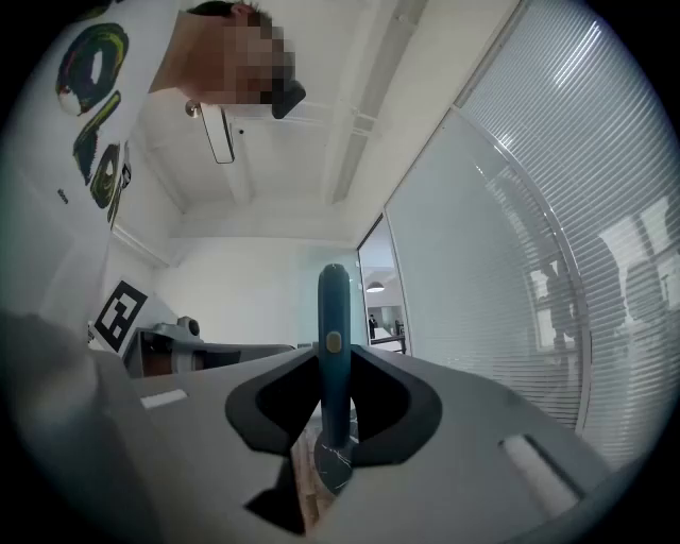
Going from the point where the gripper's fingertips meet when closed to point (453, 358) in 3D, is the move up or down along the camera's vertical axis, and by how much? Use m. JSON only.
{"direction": "down", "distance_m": 0.505}

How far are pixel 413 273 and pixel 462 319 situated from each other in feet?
1.746

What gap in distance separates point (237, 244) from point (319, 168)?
1.768 metres

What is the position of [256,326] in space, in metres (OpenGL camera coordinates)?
(-1.034, -0.720, -1.773)

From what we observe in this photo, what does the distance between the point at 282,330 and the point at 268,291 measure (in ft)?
1.763

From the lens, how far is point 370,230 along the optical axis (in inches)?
81.07

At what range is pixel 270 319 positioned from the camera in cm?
185.3

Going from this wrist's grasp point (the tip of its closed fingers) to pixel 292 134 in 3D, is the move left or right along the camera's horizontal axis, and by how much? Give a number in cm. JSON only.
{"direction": "left", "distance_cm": 65.9}

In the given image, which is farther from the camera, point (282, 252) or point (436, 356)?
point (282, 252)

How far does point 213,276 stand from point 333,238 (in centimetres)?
188.1

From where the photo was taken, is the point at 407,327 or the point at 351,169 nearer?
the point at 407,327

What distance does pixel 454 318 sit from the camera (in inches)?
32.97

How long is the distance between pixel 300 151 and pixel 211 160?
1.357m

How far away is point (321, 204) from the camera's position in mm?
2870

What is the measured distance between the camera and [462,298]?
0.793 metres

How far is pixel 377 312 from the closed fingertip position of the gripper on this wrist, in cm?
389.6

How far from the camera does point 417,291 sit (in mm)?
1184

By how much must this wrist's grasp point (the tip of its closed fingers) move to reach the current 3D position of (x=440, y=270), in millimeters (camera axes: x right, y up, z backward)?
(670, 37, -865)

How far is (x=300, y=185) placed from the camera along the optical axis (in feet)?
8.613

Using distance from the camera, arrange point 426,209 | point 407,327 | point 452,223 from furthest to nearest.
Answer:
1. point 407,327
2. point 426,209
3. point 452,223

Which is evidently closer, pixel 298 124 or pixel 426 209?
pixel 426 209

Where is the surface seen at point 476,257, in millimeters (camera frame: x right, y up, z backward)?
(737, 57, -721)

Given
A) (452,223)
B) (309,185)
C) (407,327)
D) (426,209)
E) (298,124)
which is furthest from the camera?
(309,185)

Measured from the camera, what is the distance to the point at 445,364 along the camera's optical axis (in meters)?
0.832

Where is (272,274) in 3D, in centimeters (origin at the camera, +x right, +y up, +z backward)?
(-92.8, -8.9, -207.8)

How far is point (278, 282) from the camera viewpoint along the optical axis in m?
2.061

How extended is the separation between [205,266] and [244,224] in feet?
2.898
